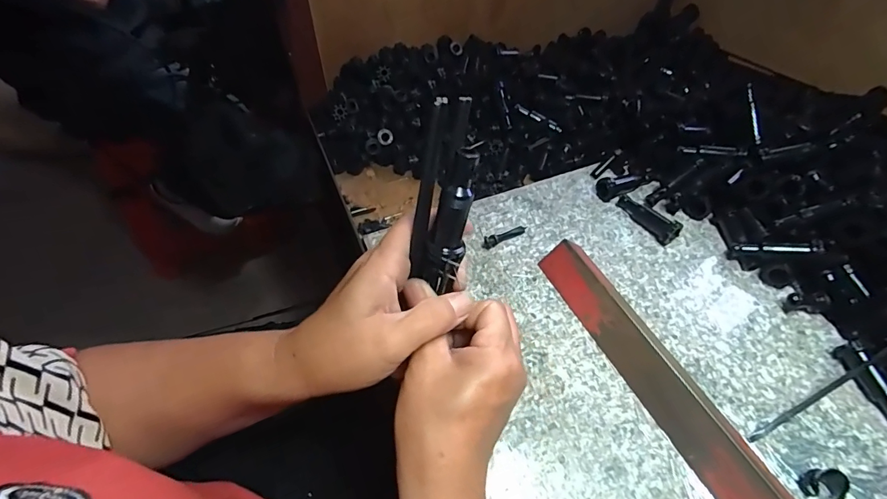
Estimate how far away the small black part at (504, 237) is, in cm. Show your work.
Edge pixels: (482, 244), (525, 229)
True size ≈ 4.5 cm
Size in the image = √((525 - 482)² + (244 - 229)²) = 46 px
Focal length ≈ 440 px
Depth = focal length × true size / size in the image = 440 × 4.5 / 46 = 43.0 cm
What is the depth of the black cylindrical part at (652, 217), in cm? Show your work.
Edge pixels: (615, 203), (677, 236)
True size ≈ 7.2 cm
Size in the image = √((677 - 615)² + (236 - 203)²) = 70 px
Depth = focal length × true size / size in the image = 440 × 7.2 / 70 = 45.3 cm
